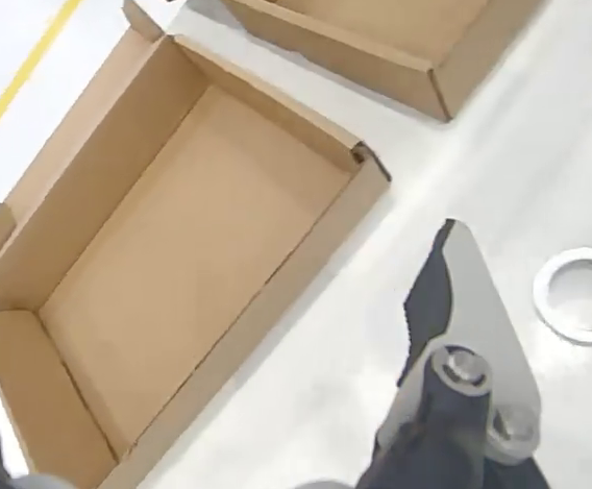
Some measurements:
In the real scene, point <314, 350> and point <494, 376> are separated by 26.6 cm, point to point.
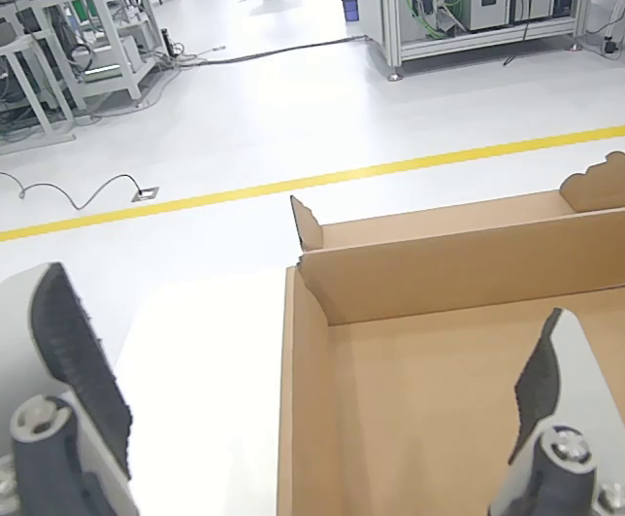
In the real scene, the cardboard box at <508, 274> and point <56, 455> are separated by 35.9 cm, point to point.
